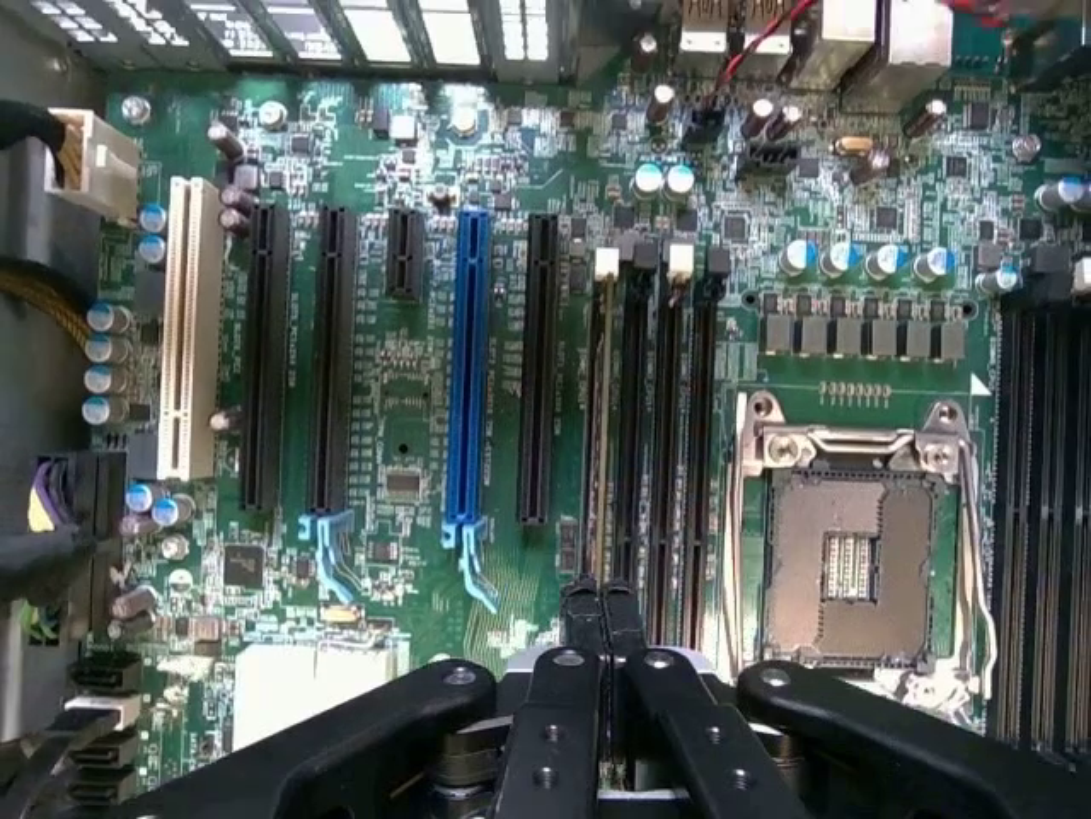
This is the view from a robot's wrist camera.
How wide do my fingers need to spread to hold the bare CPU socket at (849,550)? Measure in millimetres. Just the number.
47
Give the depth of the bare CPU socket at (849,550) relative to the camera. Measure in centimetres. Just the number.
19.9
